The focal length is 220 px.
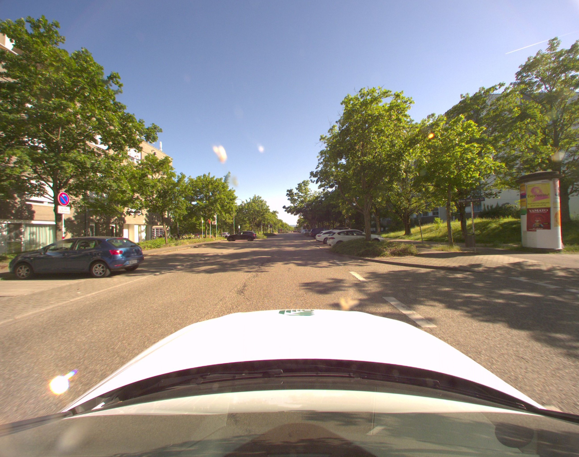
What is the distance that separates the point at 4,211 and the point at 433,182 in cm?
2657

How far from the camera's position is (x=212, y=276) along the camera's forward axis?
24.5ft

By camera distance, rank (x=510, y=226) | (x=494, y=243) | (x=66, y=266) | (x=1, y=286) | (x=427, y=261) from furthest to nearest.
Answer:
1. (x=510, y=226)
2. (x=494, y=243)
3. (x=427, y=261)
4. (x=66, y=266)
5. (x=1, y=286)

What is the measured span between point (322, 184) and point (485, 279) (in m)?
10.5

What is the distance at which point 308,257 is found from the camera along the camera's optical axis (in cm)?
1212

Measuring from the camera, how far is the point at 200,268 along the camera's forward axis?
368 inches

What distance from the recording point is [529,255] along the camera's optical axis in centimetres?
1007

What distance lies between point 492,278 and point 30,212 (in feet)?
83.0

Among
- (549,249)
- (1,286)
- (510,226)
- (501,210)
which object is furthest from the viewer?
(501,210)

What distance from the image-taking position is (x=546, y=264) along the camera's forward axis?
8167 mm

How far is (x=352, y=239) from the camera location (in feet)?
47.3

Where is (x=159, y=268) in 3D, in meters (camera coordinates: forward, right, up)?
(9.66, -5.97, -1.80)

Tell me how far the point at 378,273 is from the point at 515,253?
29.7ft

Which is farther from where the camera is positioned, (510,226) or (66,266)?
(510,226)

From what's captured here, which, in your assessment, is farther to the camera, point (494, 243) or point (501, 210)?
point (501, 210)

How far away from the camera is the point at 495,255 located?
10.2 m

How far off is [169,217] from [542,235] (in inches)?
1442

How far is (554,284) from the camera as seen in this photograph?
19.2ft

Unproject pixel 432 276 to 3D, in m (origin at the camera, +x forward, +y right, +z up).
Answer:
(7.03, 4.50, -1.57)

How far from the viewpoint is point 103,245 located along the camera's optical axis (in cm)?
770

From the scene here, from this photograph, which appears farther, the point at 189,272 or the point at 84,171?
the point at 84,171

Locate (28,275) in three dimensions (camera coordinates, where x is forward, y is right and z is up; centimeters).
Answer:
(747, -913, -165)

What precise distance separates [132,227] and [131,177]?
575 inches
